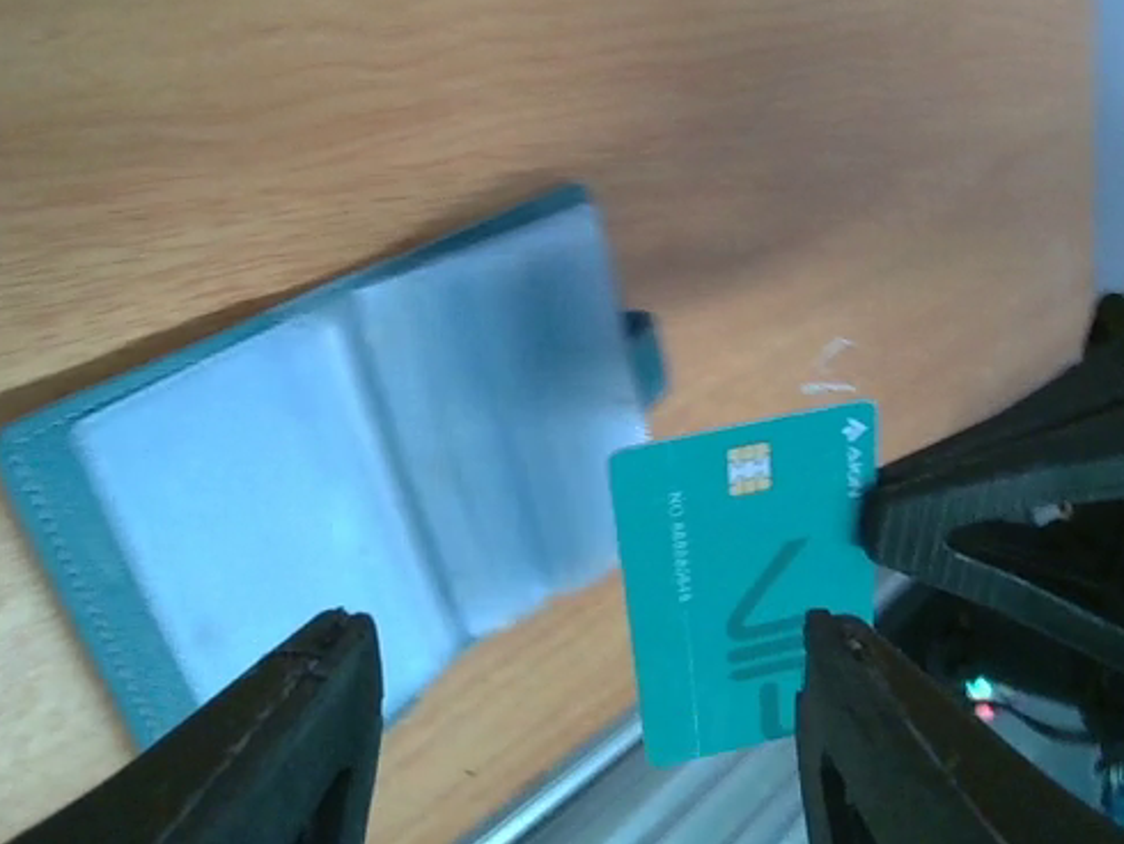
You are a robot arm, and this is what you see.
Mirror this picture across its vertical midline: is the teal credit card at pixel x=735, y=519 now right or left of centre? left
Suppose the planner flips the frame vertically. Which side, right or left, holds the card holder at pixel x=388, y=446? left
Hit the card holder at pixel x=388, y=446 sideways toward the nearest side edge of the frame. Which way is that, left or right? left
